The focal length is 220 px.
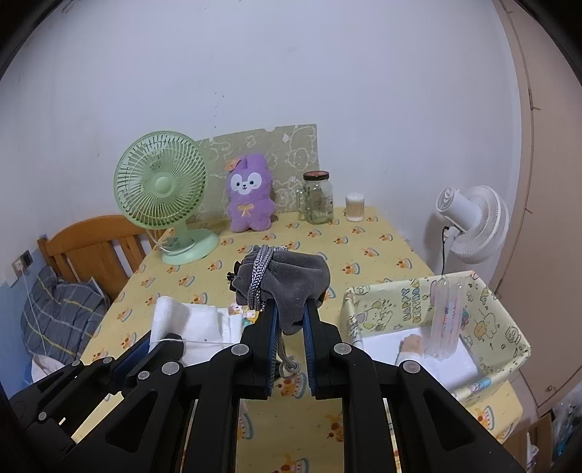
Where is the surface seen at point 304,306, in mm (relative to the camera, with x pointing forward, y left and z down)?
(116, -8, 30)

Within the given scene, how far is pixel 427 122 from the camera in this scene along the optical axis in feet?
1.904

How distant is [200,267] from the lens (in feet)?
1.636

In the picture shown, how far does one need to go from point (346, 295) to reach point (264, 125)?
1.859 feet

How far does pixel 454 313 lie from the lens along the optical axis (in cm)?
21.6

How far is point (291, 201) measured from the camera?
71.8cm

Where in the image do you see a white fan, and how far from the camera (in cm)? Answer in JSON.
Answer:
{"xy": [473, 222], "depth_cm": 55.5}

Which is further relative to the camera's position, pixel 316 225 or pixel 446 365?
pixel 316 225

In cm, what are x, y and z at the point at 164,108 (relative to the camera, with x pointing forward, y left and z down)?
(52.4, 39.4, -44.6)

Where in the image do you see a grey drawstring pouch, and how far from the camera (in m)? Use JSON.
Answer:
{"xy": [287, 280], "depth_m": 0.121}

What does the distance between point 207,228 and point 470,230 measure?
87.3cm

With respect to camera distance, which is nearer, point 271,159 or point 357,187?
point 271,159

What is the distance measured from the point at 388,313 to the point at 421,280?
5.9cm

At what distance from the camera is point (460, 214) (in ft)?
1.831

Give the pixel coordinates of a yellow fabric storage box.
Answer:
[509, 328]

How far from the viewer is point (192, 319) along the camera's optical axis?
141 millimetres

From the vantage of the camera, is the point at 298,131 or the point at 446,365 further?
the point at 298,131

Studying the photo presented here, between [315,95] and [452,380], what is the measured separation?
0.729 m

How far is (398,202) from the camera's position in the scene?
73.0 cm

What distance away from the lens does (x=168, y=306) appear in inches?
5.10
